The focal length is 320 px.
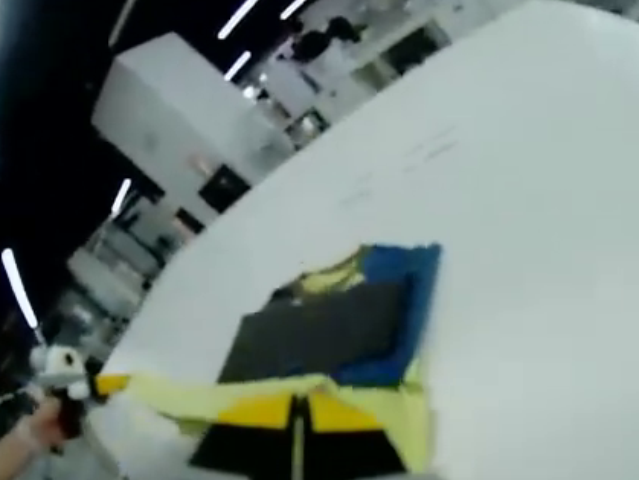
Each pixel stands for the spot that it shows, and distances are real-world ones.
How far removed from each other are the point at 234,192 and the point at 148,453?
2.618m

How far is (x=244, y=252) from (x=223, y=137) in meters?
2.430

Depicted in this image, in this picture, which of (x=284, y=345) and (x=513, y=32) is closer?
(x=284, y=345)

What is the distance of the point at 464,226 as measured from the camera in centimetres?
32.3

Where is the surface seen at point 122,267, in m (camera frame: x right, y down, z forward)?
(-3.674, 0.516, 5.173)

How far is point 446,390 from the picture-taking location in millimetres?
214

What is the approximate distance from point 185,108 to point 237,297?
2705mm

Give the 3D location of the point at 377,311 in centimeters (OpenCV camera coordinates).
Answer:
(6.0, 7.4, 32.0)

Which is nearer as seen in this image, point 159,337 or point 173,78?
point 159,337

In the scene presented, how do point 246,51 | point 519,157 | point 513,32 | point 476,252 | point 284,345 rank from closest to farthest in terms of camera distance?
1. point 476,252
2. point 519,157
3. point 284,345
4. point 513,32
5. point 246,51

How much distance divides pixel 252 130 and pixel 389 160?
2496 mm

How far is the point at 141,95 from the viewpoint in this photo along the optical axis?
2547 millimetres

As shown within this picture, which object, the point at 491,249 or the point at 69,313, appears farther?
the point at 69,313

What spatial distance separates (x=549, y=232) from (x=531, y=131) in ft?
0.566

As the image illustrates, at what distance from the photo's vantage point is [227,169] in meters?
2.877

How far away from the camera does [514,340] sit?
199mm

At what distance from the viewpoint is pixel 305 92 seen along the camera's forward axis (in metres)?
2.419

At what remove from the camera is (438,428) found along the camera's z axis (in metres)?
0.194

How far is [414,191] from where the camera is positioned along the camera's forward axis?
44.7 cm

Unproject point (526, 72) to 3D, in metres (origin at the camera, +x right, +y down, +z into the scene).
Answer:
(0.367, -0.288, 0.413)

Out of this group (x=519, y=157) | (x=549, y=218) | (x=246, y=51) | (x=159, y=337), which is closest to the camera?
(x=549, y=218)

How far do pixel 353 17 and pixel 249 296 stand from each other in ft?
19.965

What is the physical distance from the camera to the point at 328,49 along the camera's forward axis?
7.518ft
